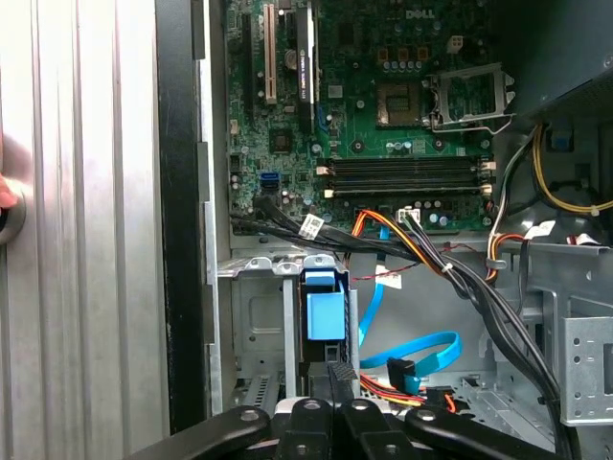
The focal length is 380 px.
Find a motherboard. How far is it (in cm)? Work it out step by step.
Position in the image: (367, 103)
Endpoints: (229, 116), (510, 116)
Size in pixels = 510 - 229 = 281 px
Actual size ~ 24.8 cm
Distance from the camera = focal length * actual size / size in pixels = 380 * 24.8 / 281 = 33.5 cm
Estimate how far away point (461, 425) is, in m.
0.10
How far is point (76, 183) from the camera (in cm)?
37.4
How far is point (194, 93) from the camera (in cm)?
19.8
